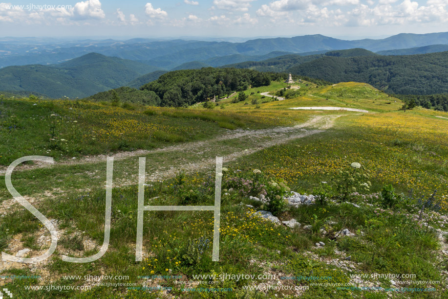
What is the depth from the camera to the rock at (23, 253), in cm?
437.1
